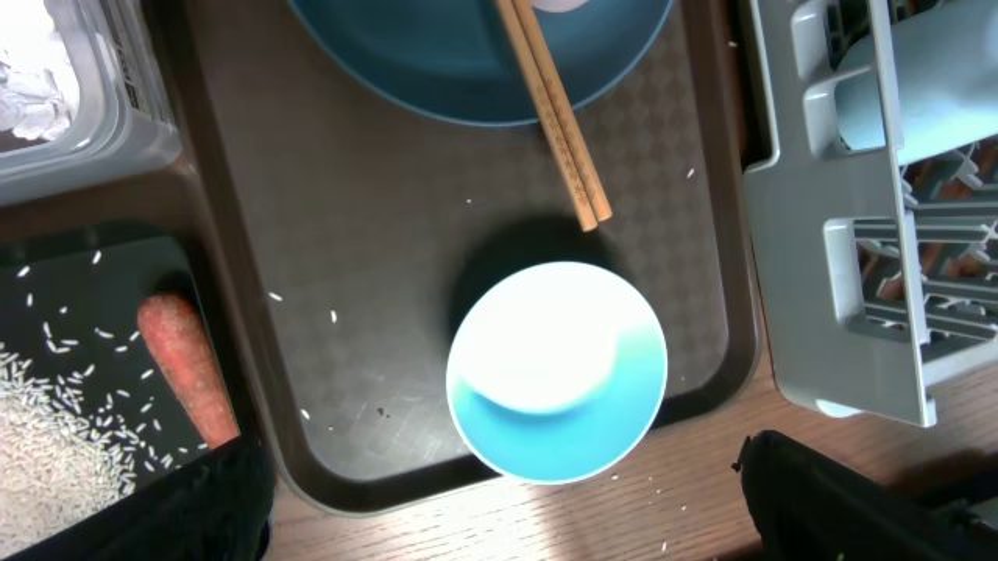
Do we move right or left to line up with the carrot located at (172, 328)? Left
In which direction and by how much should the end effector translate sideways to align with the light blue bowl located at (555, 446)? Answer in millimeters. Right: 31 mm
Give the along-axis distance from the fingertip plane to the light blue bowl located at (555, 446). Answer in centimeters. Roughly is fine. 15 cm
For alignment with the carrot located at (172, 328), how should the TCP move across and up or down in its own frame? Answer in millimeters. Left: 162 mm, then down: 57 mm
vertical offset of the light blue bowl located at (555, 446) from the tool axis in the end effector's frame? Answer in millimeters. Down: 143 mm
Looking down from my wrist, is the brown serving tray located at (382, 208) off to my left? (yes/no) Yes
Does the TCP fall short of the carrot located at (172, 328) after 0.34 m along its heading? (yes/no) No
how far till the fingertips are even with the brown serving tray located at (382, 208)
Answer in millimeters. 201 mm
